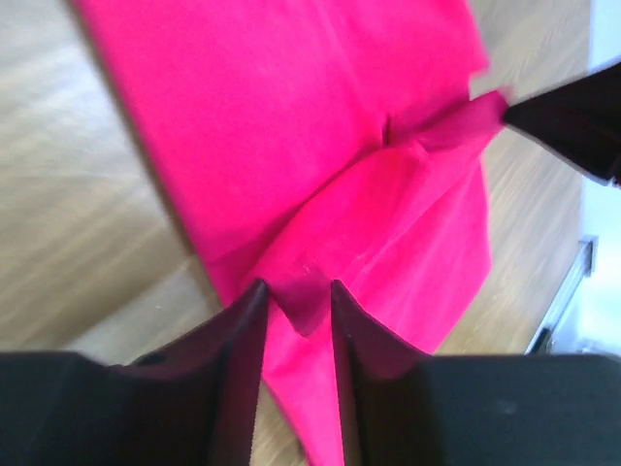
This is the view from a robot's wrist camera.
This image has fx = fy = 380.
1. Where in the image can you see the cloth?
(296, 287)
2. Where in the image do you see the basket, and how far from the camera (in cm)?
I can't find the basket in this picture.
